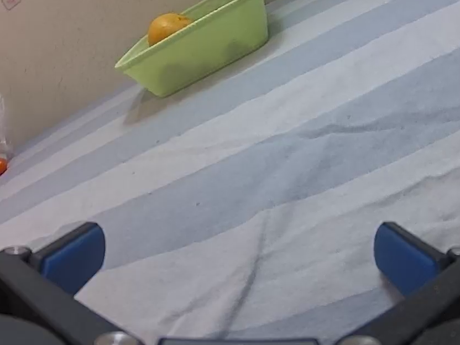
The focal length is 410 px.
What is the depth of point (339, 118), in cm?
23.0
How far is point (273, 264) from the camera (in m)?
0.17
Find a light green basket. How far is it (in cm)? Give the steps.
Location: (229, 26)
Endpoints: (132, 77), (264, 5)
Size in pixels = sqrt((264 - 132)^2 + (77 - 5)^2) = 150 px
Actual size ≈ 15.0 cm
Depth = focal length * actual size / size in pixels = 410 * 15.0 / 150 = 41.0 cm
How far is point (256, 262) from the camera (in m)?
0.18
